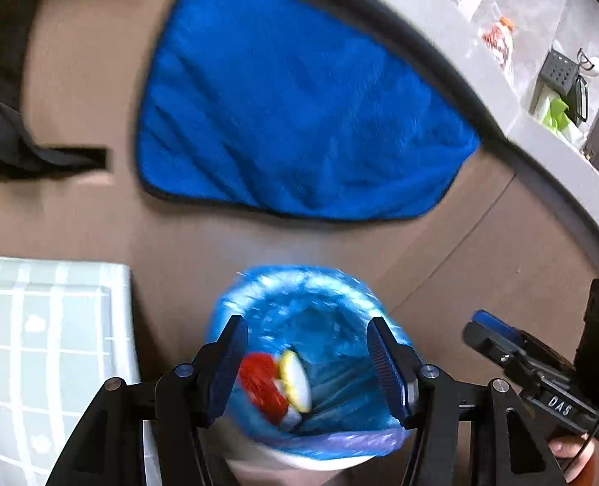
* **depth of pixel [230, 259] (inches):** 10.5
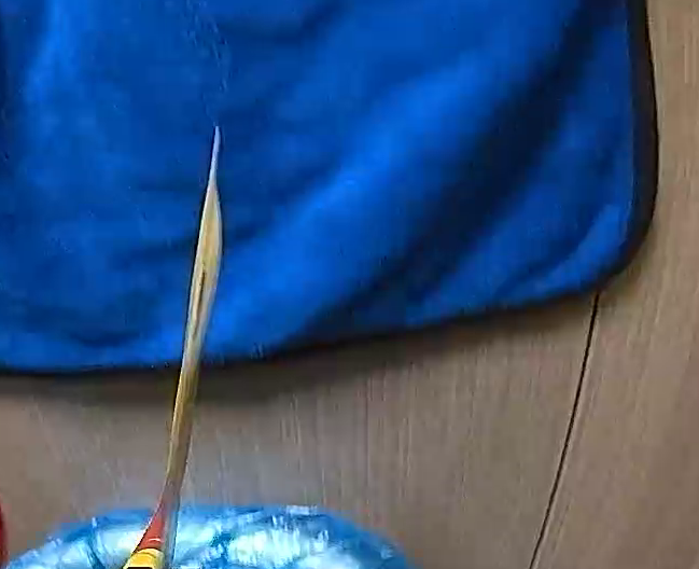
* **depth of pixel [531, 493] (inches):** 11.0
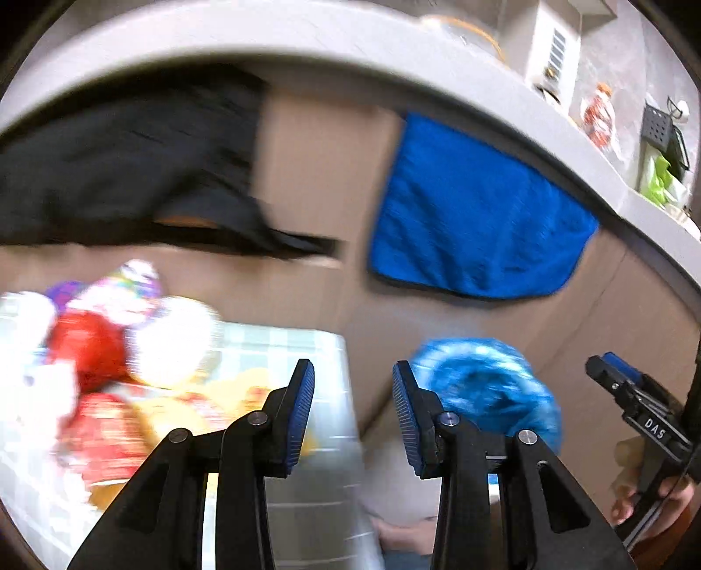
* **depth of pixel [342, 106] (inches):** 7.0
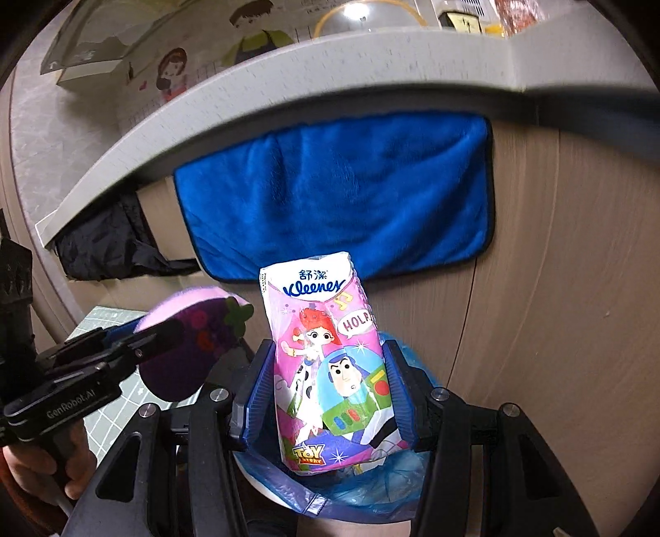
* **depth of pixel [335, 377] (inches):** 3.9
